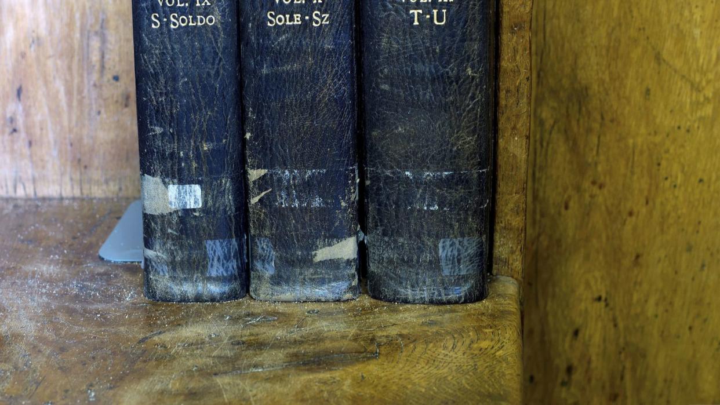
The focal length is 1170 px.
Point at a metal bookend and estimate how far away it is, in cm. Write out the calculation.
Position in the image: (125, 238)
Edge pixels: (116, 262), (140, 201)
Span in pixels = √((140 - 116)² + (262 - 201)²) = 66 px
Actual span ≈ 4.3 cm
Distance = focal length × actual span / span in pixels = 1170 × 4.3 / 66 = 76.2 cm
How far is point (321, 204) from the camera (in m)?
0.65
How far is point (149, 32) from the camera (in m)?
0.63
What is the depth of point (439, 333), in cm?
63.4
